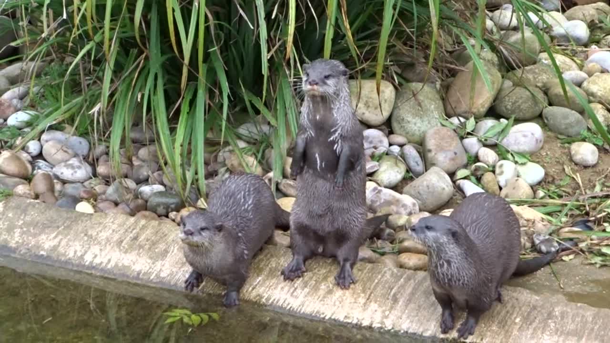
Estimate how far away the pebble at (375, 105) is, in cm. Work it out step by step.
Opposite edges: (372, 79), (372, 126)
Actual size: about 23.8 cm
Size in the image = 126 - 79 = 47 px
Focal length: about 780 px
Depth = focal length * actual size / size in the image = 780 * 23.8 / 47 = 395.0 cm
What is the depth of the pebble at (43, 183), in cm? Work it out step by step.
Opposite edges: (29, 183), (54, 183)
Actual size: about 11.3 cm
Size in the image = 54 - 29 = 25 px
Depth = focal length * actual size / size in the image = 780 * 11.3 / 25 = 352.6 cm
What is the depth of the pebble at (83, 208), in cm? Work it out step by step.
Opposite edges: (75, 206), (95, 210)
Actual size: about 9.0 cm
Size in the image = sqrt((95 - 75)^2 + (210 - 206)^2) = 20 px
Depth = focal length * actual size / size in the image = 780 * 9.0 / 20 = 351.0 cm
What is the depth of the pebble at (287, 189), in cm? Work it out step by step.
Opposite edges: (277, 187), (296, 187)
Actual size: about 8.9 cm
Size in the image = 296 - 277 = 19 px
Depth = focal length * actual size / size in the image = 780 * 8.9 / 19 = 365.4 cm
